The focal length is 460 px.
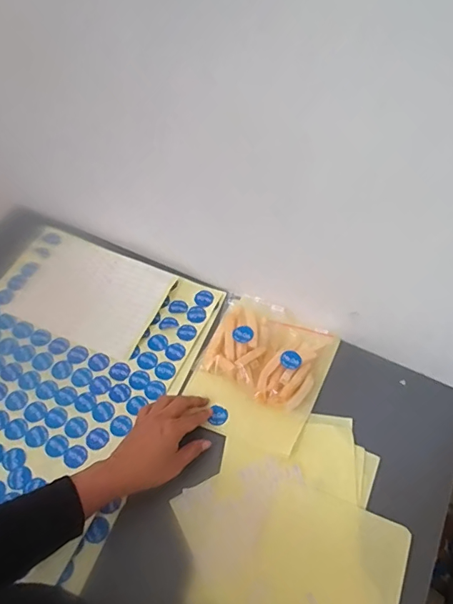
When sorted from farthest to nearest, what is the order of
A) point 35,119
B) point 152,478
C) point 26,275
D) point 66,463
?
1. point 35,119
2. point 26,275
3. point 66,463
4. point 152,478

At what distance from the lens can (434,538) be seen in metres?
0.498

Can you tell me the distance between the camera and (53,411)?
0.579 m

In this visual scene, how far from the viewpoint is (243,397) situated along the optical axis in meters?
0.587

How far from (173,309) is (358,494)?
0.355 metres

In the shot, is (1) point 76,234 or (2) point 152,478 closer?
(2) point 152,478

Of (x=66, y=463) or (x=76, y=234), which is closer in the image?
(x=66, y=463)

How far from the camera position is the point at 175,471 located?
19.68 inches

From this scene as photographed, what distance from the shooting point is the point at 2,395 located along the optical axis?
59.0 cm

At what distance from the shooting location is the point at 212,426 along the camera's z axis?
1.878 ft

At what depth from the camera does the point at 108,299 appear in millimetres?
672

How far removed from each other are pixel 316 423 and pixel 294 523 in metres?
0.126

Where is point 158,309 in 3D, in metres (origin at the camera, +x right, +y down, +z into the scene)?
(-0.097, 0.013, 0.665)

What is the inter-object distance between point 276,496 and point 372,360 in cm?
23.5

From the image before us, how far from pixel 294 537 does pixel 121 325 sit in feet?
1.175

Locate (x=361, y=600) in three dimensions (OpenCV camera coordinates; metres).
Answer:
(0.146, 0.321, 0.460)

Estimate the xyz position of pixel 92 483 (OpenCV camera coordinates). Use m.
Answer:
(-0.139, 0.190, 0.464)

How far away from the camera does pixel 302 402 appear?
57.9 centimetres

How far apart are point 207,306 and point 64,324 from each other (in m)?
0.205

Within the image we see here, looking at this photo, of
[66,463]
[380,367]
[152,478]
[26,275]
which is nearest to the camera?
[152,478]

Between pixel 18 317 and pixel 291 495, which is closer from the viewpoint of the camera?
pixel 291 495

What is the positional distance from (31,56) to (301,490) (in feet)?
3.152

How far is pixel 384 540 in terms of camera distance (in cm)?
49.4
